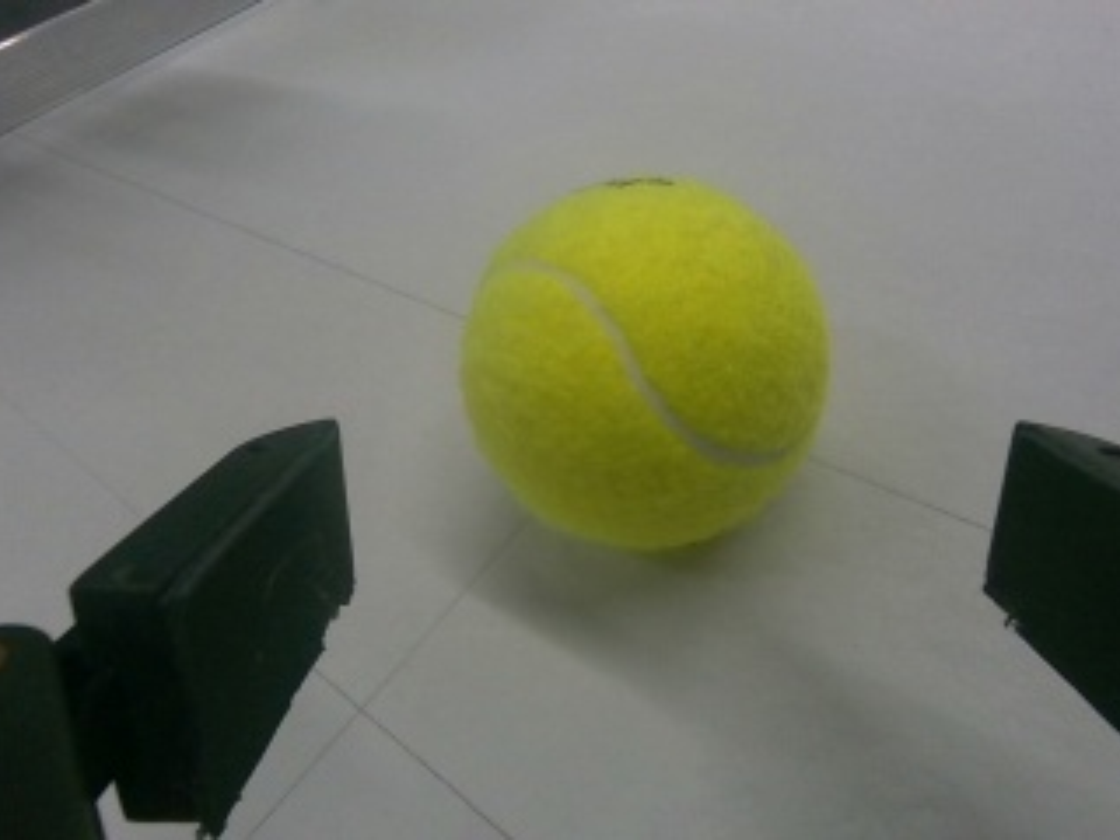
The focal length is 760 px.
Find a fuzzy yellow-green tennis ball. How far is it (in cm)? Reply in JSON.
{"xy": [645, 344], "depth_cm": 11.1}
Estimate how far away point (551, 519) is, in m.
0.133
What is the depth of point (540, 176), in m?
0.260
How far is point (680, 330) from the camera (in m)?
0.111
